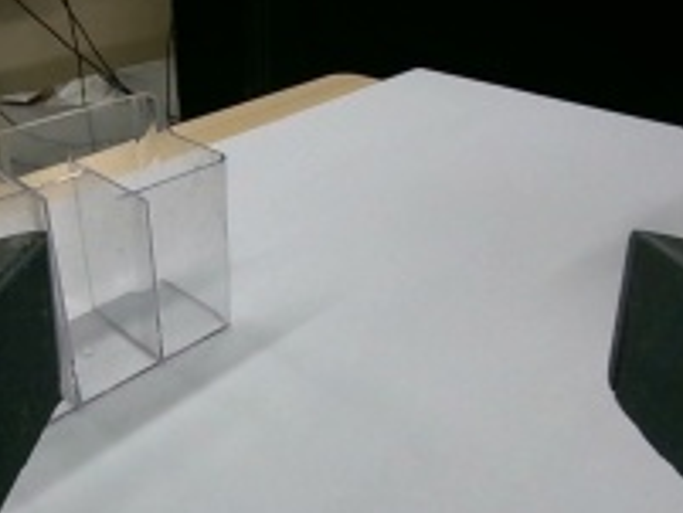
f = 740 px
Which has the larger depth value, pixel <280, 11> or pixel <480, 409>?
Options: pixel <280, 11> | pixel <480, 409>
Answer:
pixel <280, 11>
Which has the larger depth value, pixel <239, 79> or pixel <474, 178>?
Options: pixel <474, 178> | pixel <239, 79>
Answer:
pixel <239, 79>
Which has the larger depth value, pixel <229, 56> or pixel <531, 405>?
Options: pixel <229, 56> | pixel <531, 405>
Answer:
pixel <229, 56>
How far is pixel <239, 79> away from pixel <474, 178>?
Options: 1.179 m | 0.600 m
Answer:
1.179 m
Give me the depth of pixel <212, 419>.
Options: 0.289 m | 0.556 m | 1.070 m
Answer:
0.289 m
Estimate the real-world distance between pixel <212, 419> and pixel <531, 405>.
Options: 0.582 m | 0.274 m | 0.129 m | 1.235 m
Answer:
0.129 m
